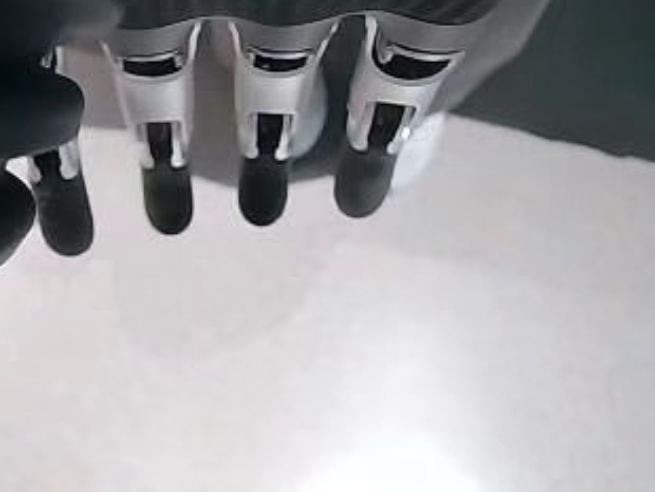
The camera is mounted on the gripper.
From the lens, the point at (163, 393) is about 633 mm away.
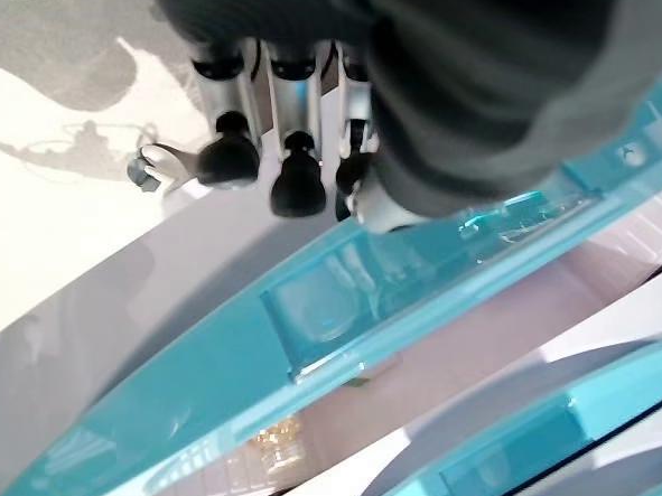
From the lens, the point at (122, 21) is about 547 mm away.
